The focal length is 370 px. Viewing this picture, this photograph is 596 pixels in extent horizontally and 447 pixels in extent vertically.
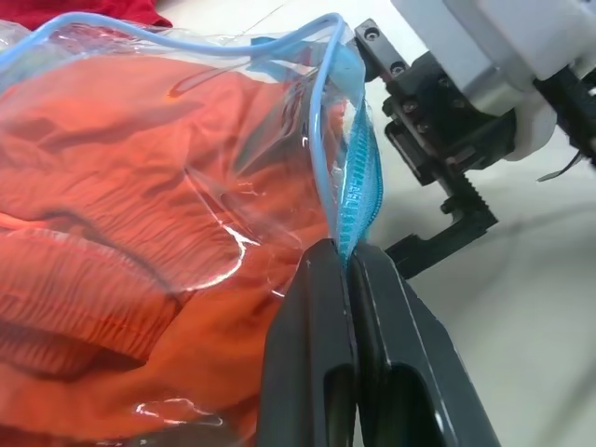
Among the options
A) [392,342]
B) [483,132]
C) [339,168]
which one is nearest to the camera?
[392,342]

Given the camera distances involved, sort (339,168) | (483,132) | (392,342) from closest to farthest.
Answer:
(392,342) < (339,168) < (483,132)

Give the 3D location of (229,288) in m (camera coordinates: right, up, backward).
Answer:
(-0.022, -0.020, -0.118)

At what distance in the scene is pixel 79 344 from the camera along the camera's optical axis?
11.5cm

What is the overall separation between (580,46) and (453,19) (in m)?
0.033

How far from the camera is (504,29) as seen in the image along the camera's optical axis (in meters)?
0.093

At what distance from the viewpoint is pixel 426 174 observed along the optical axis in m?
0.167

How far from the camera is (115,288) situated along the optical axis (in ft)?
0.395

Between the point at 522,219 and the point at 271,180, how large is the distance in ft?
0.498

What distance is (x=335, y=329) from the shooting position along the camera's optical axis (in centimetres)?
6.2

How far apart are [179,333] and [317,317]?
0.206ft

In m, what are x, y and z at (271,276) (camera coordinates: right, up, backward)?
(-0.008, -0.016, -0.117)

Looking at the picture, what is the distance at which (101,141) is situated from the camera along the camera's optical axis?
0.160 meters

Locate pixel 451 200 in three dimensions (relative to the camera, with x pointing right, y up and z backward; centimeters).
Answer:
(6.9, 1.1, -16.6)

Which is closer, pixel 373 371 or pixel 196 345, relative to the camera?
pixel 373 371

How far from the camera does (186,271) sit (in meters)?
0.123

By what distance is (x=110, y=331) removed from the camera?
0.115m

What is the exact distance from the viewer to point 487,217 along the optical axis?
16.3 cm

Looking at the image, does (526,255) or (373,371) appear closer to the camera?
(373,371)

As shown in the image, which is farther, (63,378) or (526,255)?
(526,255)

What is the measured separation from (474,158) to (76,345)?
0.163 metres

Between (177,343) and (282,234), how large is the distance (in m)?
0.048
